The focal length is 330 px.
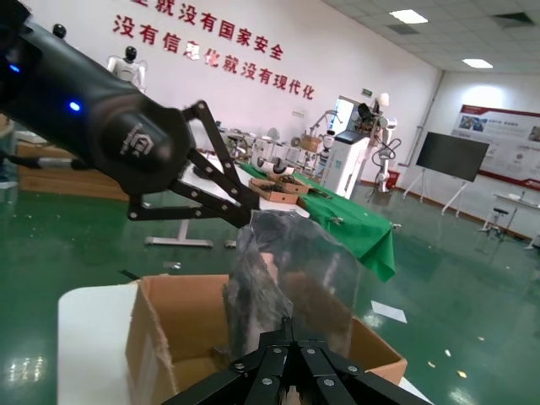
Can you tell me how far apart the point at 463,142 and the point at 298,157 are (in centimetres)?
318.3

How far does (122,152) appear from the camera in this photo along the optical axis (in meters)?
0.25

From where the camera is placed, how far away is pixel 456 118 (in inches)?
265.69

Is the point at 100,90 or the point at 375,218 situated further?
the point at 375,218

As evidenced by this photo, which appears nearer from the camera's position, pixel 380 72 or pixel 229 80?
pixel 229 80

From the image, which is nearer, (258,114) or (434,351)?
(434,351)

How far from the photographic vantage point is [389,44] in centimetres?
718.5

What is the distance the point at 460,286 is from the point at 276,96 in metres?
4.91

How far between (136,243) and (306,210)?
140.2 centimetres

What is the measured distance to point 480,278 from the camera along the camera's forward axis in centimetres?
366.2

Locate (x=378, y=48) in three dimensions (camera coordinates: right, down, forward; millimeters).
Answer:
(2312, -3387, 7120)

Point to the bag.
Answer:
(291, 257)

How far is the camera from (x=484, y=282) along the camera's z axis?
3613 mm

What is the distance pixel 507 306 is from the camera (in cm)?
310.5

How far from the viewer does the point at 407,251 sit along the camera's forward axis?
13.008 feet

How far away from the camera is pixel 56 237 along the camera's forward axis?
7.468 feet

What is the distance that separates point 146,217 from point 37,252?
2260mm

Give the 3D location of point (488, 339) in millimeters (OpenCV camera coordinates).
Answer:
(1602, 996, 2411)
